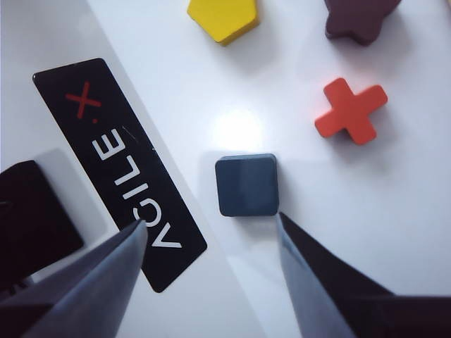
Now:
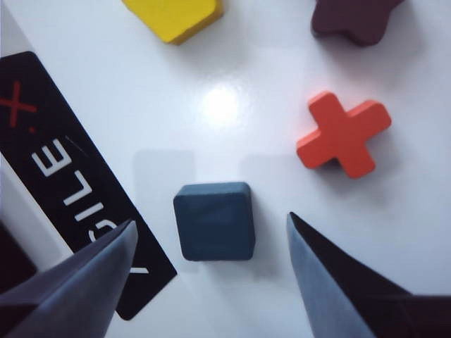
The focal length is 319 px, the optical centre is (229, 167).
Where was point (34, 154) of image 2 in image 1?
[94, 141]
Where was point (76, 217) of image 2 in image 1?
[124, 195]
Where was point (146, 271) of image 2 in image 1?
[180, 246]
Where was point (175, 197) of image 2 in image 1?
[217, 161]
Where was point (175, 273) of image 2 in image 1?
[206, 246]
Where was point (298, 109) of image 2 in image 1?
[316, 95]
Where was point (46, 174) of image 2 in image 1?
[103, 158]
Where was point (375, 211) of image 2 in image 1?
[378, 177]
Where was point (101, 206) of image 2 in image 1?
[146, 186]
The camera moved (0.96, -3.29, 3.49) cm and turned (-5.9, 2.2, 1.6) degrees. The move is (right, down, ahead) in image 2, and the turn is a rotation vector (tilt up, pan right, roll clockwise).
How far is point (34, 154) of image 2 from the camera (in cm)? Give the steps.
Same point in image 1: (94, 141)
Lens distortion: small
With the camera's turn undone = (94, 141) rotated by (5.9, -2.2, -1.6) degrees = (76, 111)
Shift in y = 111 - 154 = -43 px
Pixels from centre = 111 - 167 = -56 px
Depth = (focal length · move down - pixels from centre · move ahead) / shift = (319 · (-3.29) - (-56) · 3.49) / (-43) = (-1049.51 - (-195.44)) / (-43) = -854.07 / (-43) = 19.9 cm
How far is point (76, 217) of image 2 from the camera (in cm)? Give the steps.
Same point in image 1: (124, 195)
Lens distortion: small
With the camera's turn undone = (124, 195) rotated by (5.9, -2.2, -1.6) degrees = (111, 165)
Shift in y = 165 - 217 = -52 px
Pixels from centre = 165 - 167 = -2 px
Depth = (focal length · move down - pixels from centre · move ahead) / shift = (319 · (-3.29) - (-2) · 3.49) / (-52) = (-1049.51 - (-6.98)) / (-52) = -1042.53 / (-52) = 20.0 cm
